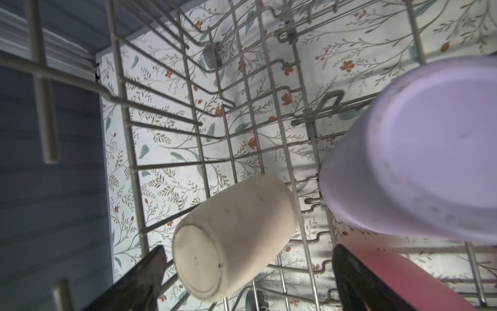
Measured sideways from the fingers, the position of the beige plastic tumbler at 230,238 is one centimetre to the left.
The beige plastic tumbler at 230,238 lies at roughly eleven centimetres from the camera.
